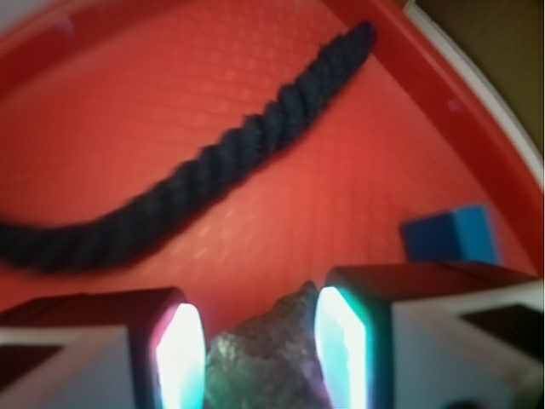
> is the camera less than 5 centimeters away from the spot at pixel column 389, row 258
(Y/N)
N.
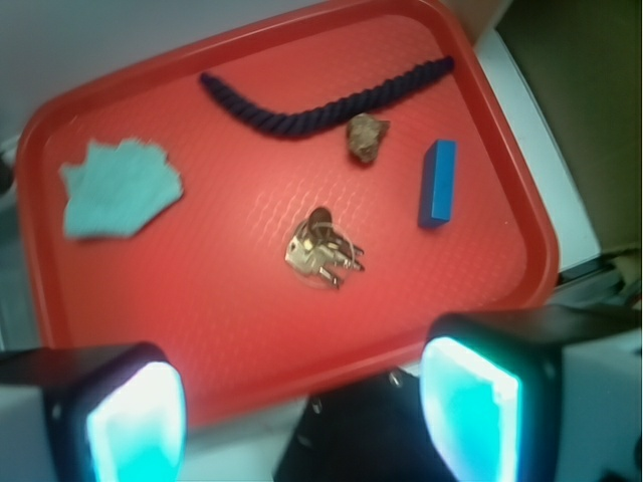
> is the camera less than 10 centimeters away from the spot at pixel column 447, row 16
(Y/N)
N.
